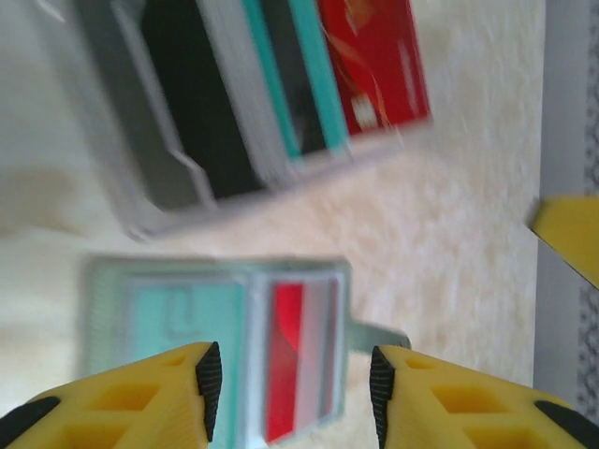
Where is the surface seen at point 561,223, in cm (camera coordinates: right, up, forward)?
(9.9, 0.2, 13.5)

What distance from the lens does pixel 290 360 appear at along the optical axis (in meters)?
0.205

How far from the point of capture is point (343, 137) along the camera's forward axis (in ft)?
0.518

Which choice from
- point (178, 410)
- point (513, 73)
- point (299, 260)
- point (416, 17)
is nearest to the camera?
point (178, 410)

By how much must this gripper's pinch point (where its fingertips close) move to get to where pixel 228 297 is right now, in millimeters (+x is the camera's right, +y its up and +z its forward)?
(-32, 0, 86)

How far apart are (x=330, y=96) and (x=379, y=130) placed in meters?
0.029

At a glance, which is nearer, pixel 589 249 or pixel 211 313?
pixel 589 249

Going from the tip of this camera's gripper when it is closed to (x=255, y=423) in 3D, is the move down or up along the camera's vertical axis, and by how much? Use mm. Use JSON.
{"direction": "down", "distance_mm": 68}

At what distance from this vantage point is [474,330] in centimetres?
38.5

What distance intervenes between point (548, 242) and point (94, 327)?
0.596ft

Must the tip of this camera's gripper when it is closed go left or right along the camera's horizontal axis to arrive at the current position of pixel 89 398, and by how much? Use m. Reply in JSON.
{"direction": "left", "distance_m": 0.036}

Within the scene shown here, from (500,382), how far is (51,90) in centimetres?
16.9

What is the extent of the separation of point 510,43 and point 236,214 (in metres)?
0.435

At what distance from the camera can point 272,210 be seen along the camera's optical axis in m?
0.208

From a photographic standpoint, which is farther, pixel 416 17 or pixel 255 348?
pixel 416 17

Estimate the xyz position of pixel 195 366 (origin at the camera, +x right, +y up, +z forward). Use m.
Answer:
(-0.020, -0.029, 0.076)

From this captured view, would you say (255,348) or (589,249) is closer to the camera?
(589,249)

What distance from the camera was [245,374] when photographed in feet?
0.607

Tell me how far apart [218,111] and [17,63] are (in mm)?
75

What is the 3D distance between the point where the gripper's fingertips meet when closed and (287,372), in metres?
0.119

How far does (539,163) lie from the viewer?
0.512 m

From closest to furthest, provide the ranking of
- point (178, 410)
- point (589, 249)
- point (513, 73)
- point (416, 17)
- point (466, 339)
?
point (178, 410) → point (589, 249) → point (416, 17) → point (466, 339) → point (513, 73)

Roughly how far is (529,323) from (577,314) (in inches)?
3.81

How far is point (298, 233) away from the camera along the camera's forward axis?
8.71 inches

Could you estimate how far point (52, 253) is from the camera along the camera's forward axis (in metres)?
0.140

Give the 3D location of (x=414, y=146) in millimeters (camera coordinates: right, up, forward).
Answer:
(99, 67, 301)

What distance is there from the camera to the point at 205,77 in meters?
0.131
